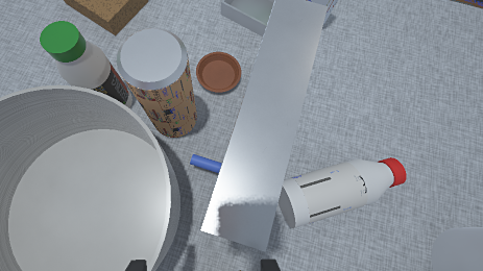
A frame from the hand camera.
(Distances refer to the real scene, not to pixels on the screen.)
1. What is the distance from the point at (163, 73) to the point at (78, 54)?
Approx. 81 millimetres.
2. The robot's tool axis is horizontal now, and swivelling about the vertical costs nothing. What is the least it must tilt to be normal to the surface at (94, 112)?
Approx. 2°.
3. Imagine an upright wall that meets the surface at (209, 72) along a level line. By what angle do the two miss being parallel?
Approx. 89°.
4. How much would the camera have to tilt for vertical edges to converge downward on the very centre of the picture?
Approx. 18°.
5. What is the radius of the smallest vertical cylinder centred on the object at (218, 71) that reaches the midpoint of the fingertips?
Approx. 200 millimetres.
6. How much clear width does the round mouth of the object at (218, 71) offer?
Approx. 51 millimetres.
